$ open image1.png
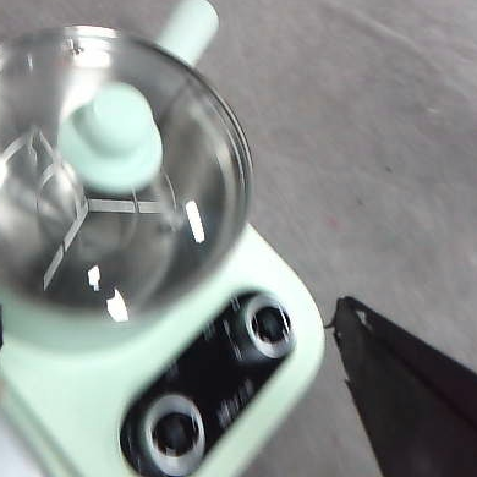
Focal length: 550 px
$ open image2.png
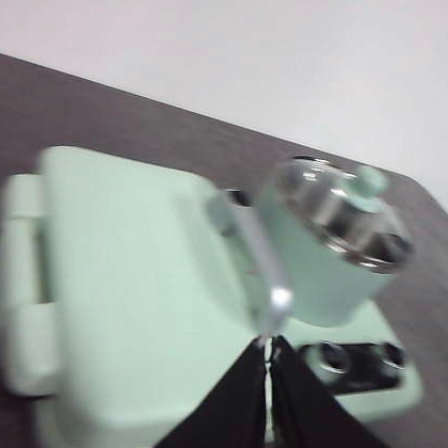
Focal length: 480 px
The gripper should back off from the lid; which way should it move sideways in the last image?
left
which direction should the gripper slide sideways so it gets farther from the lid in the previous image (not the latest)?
right
